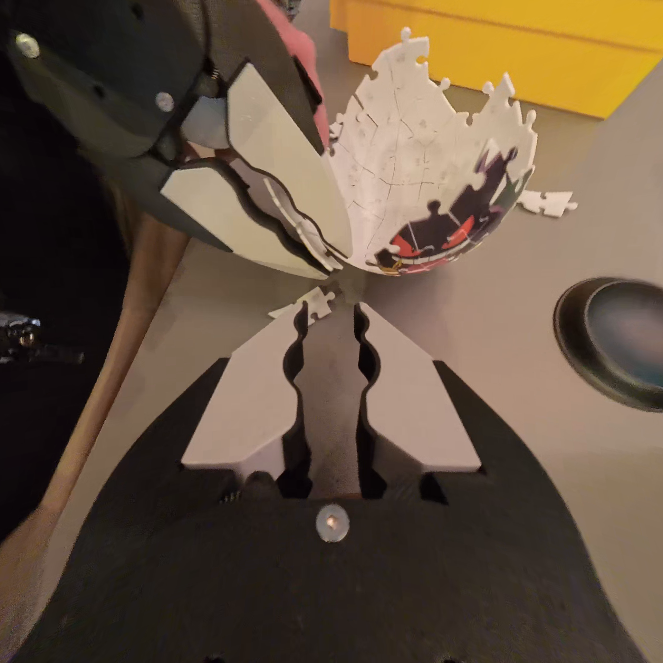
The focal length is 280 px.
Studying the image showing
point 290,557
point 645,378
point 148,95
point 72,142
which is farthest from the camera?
point 72,142

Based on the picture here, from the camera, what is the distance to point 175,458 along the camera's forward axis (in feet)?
0.21

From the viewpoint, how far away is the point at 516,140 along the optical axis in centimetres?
14.0

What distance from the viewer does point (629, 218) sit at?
8.51 inches

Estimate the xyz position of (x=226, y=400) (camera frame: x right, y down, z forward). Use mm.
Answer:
(-30, 19, 79)

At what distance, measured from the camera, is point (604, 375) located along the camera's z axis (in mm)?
165

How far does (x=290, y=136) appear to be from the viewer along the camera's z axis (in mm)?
119

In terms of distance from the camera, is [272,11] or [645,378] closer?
[272,11]

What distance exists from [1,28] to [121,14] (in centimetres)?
4.1

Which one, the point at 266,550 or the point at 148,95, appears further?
the point at 148,95

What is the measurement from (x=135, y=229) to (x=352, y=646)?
0.903 ft

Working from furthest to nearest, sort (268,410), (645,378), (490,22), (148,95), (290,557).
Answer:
(490,22), (645,378), (148,95), (268,410), (290,557)

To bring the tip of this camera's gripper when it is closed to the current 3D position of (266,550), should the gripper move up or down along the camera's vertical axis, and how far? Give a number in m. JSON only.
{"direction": "down", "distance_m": 0.051}

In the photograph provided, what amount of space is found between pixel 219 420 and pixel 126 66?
129 millimetres

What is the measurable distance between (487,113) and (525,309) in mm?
123

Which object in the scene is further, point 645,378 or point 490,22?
point 490,22

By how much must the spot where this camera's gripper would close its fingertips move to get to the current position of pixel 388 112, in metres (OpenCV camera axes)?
(0.038, -0.133, 0.035)

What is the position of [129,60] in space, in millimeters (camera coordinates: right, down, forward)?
(-72, -96, 99)

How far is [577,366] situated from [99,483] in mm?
294

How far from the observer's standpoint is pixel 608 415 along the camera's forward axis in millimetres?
163

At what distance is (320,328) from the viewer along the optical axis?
0.19m

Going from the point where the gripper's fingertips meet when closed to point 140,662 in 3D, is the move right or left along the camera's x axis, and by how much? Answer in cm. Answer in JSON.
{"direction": "left", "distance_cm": 2.5}

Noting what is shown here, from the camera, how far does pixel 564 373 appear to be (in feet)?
0.57

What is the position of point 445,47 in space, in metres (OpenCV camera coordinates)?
(0.108, -0.269, 0.264)

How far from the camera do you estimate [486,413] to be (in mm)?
76

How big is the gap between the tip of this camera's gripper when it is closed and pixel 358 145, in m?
0.12
